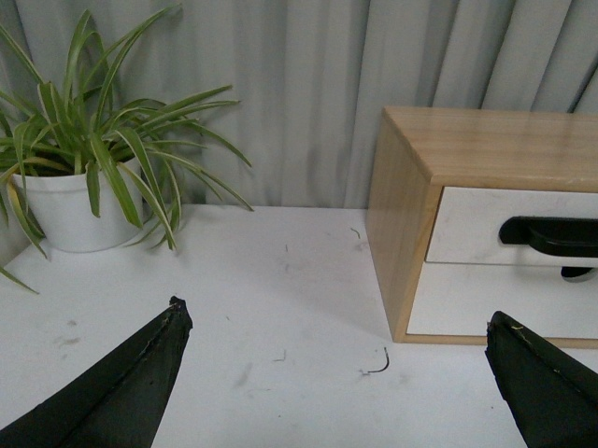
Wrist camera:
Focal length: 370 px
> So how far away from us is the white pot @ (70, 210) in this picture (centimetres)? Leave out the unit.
50.6
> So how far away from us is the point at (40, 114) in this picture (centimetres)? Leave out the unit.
49.2
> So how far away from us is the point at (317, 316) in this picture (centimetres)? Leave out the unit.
46.3
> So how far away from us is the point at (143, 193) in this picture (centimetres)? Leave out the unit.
47.9
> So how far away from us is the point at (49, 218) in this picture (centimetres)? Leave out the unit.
51.9
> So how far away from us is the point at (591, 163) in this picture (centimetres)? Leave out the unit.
35.7
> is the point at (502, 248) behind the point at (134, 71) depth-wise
no
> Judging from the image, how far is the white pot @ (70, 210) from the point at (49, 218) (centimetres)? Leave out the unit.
4.1
